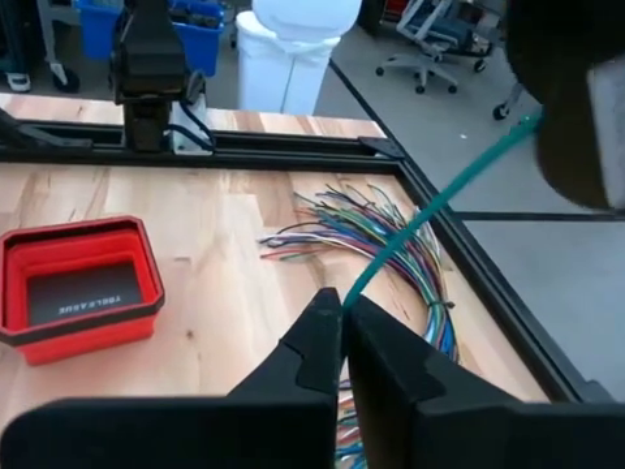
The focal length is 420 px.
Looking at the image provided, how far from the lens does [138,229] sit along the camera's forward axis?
0.381 m

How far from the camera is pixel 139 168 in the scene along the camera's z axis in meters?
0.537

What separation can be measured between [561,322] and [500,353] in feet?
4.729

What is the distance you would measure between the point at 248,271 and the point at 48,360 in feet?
0.628

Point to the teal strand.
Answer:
(386,252)

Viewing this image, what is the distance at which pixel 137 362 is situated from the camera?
33.7 centimetres

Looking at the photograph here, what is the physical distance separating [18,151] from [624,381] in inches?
71.97

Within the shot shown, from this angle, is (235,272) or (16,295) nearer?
(16,295)

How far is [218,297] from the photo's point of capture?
1.331 ft

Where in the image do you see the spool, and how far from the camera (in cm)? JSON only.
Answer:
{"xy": [608, 111], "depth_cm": 8.1}

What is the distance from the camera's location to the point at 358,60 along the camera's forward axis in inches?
143.99

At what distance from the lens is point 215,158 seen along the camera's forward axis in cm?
56.5

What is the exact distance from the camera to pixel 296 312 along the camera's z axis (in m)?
0.412

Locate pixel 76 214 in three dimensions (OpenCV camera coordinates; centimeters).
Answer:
(-25.8, -2.2, 45.2)

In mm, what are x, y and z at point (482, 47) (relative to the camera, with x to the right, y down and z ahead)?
(1531, -1686, 3819)

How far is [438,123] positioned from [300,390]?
121.57 inches

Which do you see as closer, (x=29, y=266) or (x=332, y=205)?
(x=29, y=266)

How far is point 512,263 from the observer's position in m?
1.846

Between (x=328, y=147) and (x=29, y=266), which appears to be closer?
(x=29, y=266)
